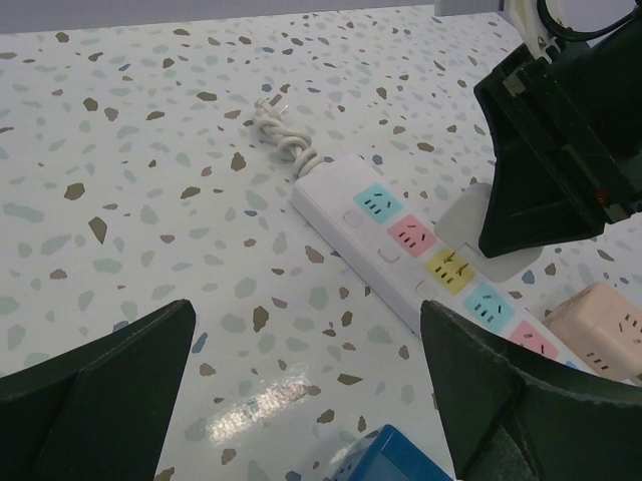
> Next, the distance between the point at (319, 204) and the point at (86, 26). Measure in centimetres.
37.7 cm
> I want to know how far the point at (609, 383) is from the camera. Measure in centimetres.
7.3 cm
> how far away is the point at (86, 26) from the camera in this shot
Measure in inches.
17.9 in
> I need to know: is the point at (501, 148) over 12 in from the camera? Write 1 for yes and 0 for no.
0
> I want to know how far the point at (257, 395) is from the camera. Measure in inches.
10.4 in
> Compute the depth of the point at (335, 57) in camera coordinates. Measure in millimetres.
524 mm
